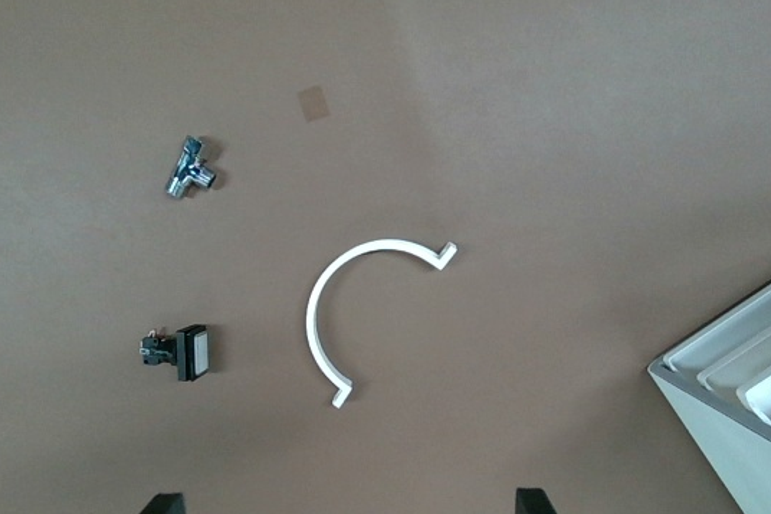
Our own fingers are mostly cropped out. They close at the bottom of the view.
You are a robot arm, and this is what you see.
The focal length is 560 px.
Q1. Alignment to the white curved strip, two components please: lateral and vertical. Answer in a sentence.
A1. You'd go 2.3 inches right and 2.3 inches up.

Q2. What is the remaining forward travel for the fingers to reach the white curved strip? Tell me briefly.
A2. 15.0 inches forward.

